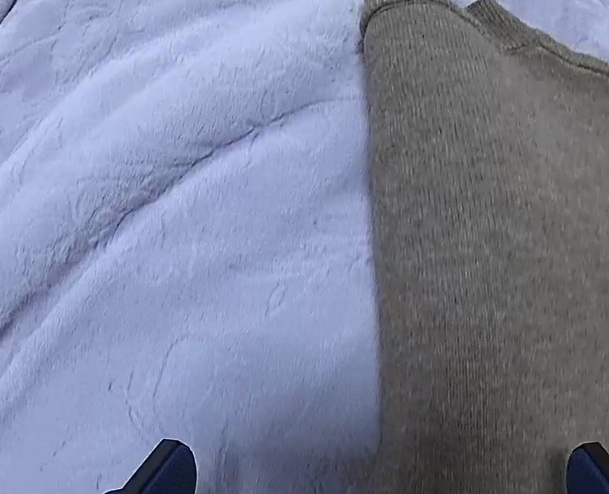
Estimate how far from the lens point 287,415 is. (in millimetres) 140mm
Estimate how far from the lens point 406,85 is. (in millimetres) 145mm
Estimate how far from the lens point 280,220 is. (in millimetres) 172mm
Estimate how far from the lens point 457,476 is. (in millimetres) 104mm
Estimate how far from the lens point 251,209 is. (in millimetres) 171mm
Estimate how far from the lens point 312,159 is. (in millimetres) 178mm
